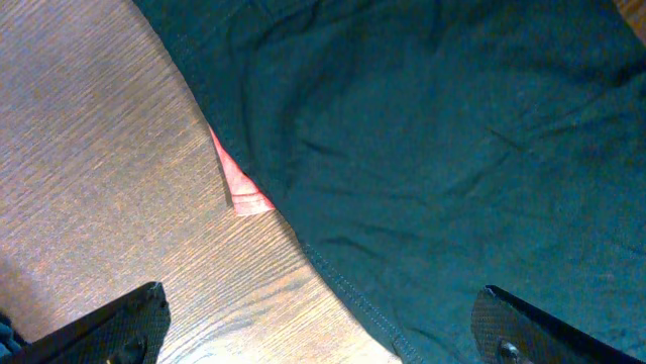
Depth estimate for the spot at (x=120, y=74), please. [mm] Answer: 239
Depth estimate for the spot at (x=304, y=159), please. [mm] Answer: 234
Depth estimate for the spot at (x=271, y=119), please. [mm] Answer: 229
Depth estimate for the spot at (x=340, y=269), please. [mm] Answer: 254
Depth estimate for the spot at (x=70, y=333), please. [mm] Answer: 63
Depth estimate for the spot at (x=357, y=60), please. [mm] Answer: 224
